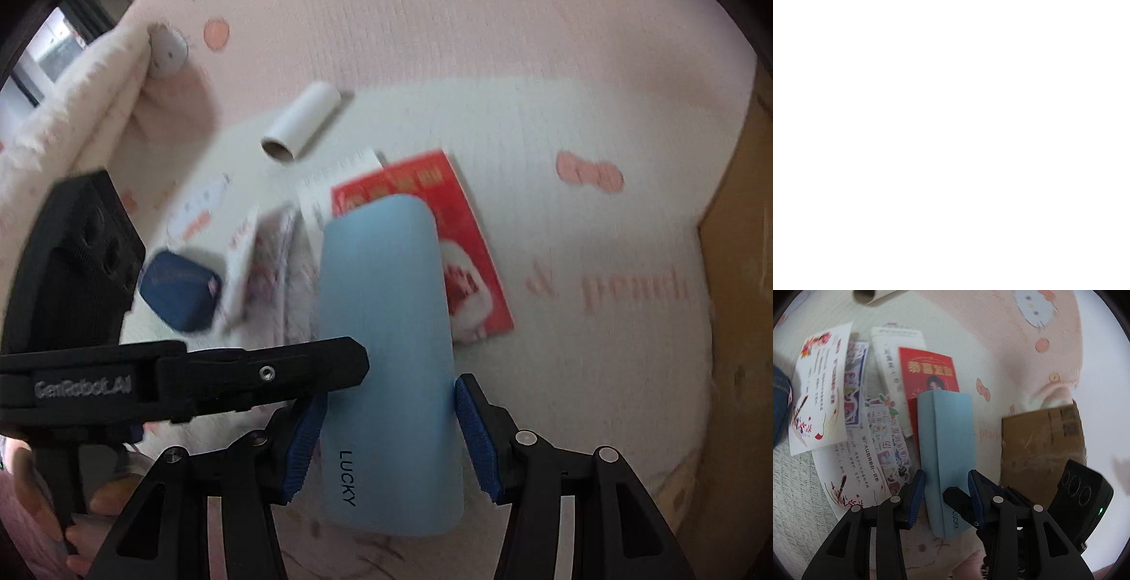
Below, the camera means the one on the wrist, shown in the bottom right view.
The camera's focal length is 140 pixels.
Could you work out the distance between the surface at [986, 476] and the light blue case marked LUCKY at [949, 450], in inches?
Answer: They're about 5.9 inches apart.
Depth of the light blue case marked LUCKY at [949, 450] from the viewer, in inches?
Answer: It's roughly 5.0 inches from the lens.
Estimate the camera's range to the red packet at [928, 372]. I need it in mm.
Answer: Looks like 148 millimeters.
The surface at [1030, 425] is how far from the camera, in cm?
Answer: 25.9 centimeters.
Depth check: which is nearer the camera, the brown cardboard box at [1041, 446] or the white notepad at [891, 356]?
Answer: That's the white notepad.
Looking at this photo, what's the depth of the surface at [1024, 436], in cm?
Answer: Roughly 26.6 centimeters from the viewpoint.
